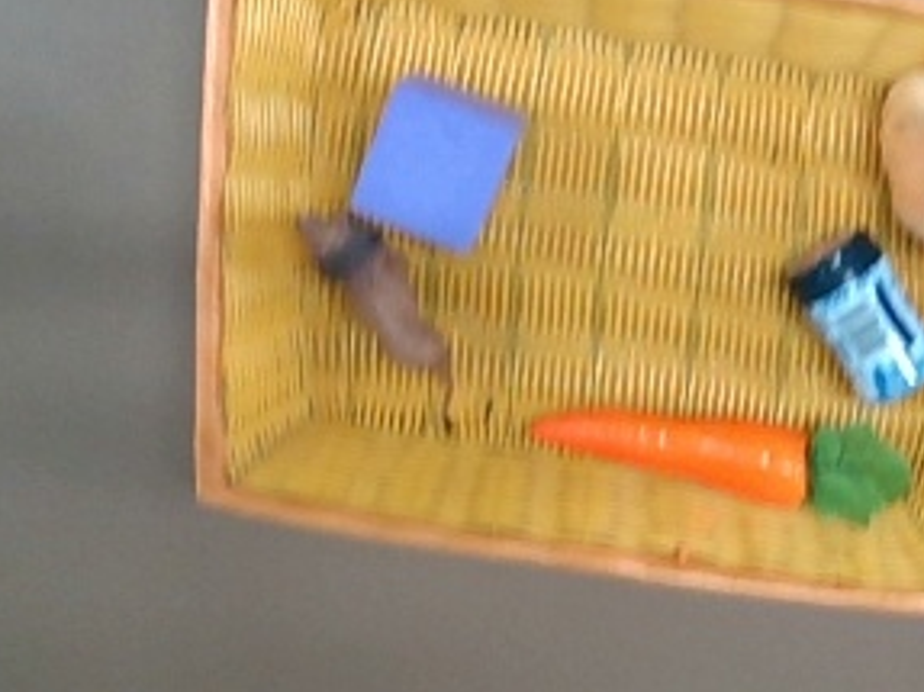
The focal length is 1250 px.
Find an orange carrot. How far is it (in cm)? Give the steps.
Position in the image: (751, 461)
Endpoints: (536, 425), (806, 470)
Apparent span = sqrt((806 - 536)^2 + (470 - 425)^2) = 274 px
True span: about 13.8 cm
Depth = focal length * true span / apparent span = 1250 * 13.8 / 274 = 63.0 cm
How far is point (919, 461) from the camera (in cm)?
63.0
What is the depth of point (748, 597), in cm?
66.5
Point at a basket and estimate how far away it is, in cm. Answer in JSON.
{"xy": [693, 94], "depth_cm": 61.0}
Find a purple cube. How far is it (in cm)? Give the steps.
Position in the image: (445, 143)
Endpoints: (409, 233), (464, 95)
Apparent span = sqrt((464 - 409)^2 + (233 - 95)^2) = 149 px
True span: about 6.7 cm
Depth = focal length * true span / apparent span = 1250 * 6.7 / 149 = 56.2 cm
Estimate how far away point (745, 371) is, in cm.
63.7
